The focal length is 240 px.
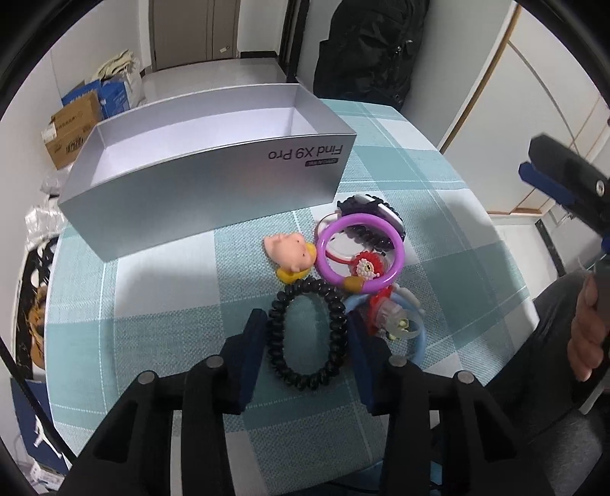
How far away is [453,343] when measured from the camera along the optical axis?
13.1 cm

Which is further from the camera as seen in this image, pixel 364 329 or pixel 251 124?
pixel 251 124

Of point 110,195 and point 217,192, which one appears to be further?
point 217,192

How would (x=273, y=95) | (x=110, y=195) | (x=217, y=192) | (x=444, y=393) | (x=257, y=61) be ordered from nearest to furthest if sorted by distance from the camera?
1. (x=444, y=393)
2. (x=110, y=195)
3. (x=217, y=192)
4. (x=273, y=95)
5. (x=257, y=61)

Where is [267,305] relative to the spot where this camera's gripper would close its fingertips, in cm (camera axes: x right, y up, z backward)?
(-2.0, 1.0, 0.1)

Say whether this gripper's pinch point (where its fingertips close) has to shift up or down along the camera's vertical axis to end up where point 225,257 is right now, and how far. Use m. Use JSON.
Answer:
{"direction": "up", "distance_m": 0.036}

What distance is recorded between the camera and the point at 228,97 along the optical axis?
150 millimetres

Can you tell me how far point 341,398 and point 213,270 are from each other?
0.338ft

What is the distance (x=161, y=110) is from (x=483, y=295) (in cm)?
30.4

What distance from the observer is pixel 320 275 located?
14.2cm

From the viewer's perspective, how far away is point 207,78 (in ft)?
3.99

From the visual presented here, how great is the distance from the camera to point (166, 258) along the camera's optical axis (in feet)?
0.43

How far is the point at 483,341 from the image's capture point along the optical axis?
13.4 cm

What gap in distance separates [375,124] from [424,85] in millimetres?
280

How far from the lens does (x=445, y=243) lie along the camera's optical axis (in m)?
0.17

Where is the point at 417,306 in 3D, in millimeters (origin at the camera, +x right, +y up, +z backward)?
(68, -28, -128)

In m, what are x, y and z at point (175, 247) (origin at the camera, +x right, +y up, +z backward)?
(-0.084, 0.009, -0.137)

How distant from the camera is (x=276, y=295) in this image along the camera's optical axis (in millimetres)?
133

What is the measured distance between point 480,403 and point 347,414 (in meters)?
0.07

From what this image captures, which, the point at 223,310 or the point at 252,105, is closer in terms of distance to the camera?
the point at 223,310

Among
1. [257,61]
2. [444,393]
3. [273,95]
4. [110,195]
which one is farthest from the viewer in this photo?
[257,61]

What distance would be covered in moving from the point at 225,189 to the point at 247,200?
19 millimetres

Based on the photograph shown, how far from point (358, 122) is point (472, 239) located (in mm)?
195

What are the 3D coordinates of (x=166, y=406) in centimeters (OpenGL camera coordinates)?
(-4.7, -5.0, -5.9)

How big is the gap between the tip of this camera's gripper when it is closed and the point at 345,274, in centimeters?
4.0

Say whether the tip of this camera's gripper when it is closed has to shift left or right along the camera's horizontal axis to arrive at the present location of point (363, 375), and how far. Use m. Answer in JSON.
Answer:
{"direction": "right", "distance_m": 0.022}

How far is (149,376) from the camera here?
6.1 centimetres
